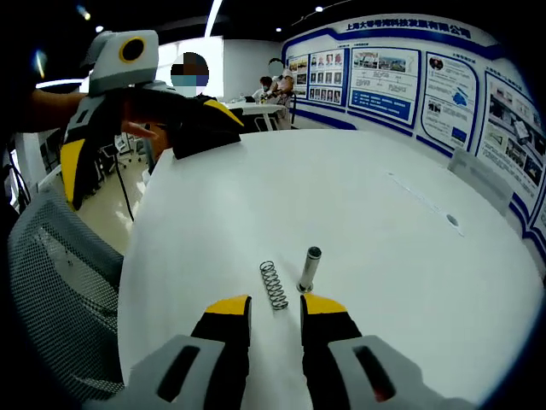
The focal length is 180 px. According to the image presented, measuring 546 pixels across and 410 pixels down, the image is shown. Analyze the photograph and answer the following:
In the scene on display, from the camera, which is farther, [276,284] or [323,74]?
[323,74]

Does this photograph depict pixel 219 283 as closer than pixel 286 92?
Yes

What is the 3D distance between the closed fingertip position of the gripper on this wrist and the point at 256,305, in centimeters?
4.5

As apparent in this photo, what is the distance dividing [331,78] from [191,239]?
3336 millimetres

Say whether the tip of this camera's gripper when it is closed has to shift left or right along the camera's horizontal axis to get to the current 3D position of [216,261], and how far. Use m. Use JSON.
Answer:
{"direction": "left", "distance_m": 0.072}

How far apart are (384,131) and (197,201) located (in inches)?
97.25

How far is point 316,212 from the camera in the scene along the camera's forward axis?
0.269m

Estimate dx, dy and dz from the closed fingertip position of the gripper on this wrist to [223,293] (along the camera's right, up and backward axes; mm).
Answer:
(-56, -20, -37)

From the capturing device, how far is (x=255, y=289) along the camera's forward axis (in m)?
0.167

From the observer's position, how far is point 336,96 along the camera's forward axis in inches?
96.09

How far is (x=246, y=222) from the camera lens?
0.249m

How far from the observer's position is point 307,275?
5.93 inches

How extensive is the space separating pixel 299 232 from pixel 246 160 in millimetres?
274

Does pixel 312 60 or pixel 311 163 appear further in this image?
pixel 312 60

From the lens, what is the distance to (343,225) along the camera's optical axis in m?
0.246

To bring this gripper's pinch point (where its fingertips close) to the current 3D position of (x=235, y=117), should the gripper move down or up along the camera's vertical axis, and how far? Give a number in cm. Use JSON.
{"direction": "up", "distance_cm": 15.3}

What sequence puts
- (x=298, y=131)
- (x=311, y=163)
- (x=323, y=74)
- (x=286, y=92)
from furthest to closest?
1. (x=323, y=74)
2. (x=286, y=92)
3. (x=298, y=131)
4. (x=311, y=163)

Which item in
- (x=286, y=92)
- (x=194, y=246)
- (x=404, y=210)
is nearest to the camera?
(x=194, y=246)

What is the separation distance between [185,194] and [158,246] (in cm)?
13.1

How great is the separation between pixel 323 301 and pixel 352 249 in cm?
14.4

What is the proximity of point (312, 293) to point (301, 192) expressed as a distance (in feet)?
0.618

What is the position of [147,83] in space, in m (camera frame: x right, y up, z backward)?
(-0.135, 0.135, -0.115)

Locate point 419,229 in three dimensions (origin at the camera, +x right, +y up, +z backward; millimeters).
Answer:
(247, -31, -237)

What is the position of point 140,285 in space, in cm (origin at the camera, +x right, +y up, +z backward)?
(-15.8, -8.7, -15.3)

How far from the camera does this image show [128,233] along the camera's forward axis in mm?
1294

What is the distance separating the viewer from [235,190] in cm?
31.8

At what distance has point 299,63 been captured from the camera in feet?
9.618
